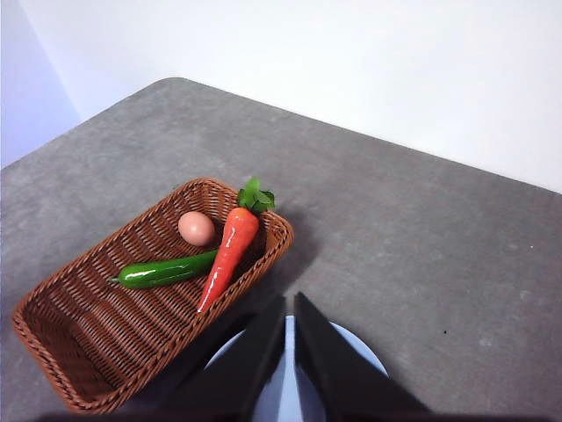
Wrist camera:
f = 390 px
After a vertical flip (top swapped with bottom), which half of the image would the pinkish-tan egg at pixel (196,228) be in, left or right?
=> Left.
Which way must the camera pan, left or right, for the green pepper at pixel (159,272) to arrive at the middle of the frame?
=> Left.
